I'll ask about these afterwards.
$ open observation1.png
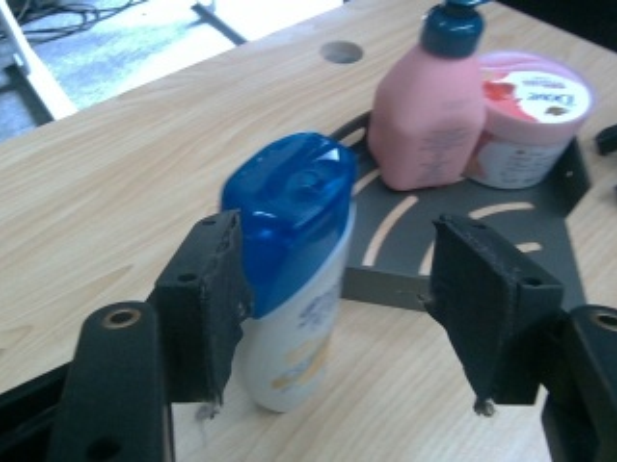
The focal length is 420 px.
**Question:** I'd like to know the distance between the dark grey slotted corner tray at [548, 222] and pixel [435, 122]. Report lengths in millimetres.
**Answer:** Approximately 132 millimeters.

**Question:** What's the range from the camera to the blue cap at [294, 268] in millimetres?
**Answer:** 115 millimeters or so.

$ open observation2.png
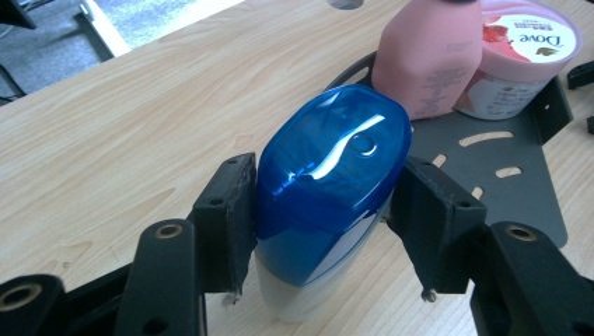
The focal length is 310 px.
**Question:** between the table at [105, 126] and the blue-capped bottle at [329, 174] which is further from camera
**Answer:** The table is deeper.

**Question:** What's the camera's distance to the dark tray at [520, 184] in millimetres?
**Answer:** 260 millimeters or so.

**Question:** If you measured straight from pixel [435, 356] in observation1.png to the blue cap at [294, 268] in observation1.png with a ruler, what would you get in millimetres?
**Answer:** 184 millimeters or so.

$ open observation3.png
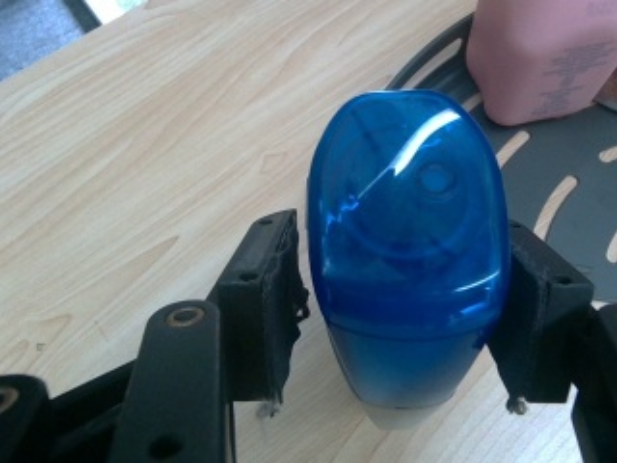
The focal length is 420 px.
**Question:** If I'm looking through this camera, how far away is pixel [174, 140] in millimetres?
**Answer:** The depth is 287 millimeters.

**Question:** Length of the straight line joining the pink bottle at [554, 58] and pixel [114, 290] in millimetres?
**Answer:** Around 266 millimeters, point to point.

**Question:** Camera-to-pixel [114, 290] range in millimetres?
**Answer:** Estimated at 249 millimeters.

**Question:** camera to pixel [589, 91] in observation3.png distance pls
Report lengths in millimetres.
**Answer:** Estimated at 225 millimeters.

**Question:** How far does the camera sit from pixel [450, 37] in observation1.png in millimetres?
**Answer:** Depth: 256 millimeters.

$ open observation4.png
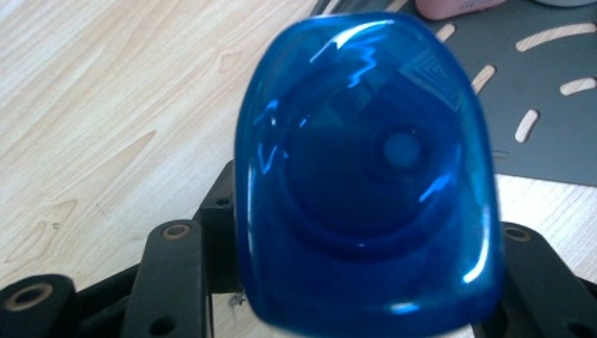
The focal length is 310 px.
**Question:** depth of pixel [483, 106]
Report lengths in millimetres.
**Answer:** Looks like 205 millimeters.

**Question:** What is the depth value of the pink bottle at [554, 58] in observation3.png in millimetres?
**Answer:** I'd estimate 197 millimeters.

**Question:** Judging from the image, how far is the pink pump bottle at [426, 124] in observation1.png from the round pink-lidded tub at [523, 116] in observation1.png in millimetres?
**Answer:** Close to 74 millimeters.

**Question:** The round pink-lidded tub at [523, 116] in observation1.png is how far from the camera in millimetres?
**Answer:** About 299 millimeters from the camera.

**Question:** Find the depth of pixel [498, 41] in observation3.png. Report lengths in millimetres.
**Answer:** Around 210 millimeters.

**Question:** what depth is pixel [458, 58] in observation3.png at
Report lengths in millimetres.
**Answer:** Depth: 269 millimeters.

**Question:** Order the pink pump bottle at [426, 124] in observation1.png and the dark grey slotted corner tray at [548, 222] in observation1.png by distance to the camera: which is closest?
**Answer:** The nearer one is the pink pump bottle.

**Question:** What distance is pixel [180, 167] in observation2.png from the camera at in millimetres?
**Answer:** Estimated at 268 millimeters.

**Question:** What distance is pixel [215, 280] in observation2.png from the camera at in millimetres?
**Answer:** It's roughly 79 millimeters from the lens.

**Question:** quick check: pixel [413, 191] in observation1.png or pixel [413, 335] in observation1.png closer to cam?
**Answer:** Pixel [413, 335] in observation1.png, I think.

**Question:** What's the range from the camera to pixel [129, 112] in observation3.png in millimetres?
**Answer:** Estimated at 301 millimeters.

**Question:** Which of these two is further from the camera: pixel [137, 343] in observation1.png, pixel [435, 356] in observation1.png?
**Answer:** The farther one is pixel [435, 356] in observation1.png.

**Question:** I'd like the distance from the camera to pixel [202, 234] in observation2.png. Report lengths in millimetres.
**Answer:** Looks like 75 millimeters.

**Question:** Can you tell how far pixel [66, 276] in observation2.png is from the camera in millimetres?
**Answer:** Looks like 218 millimeters.

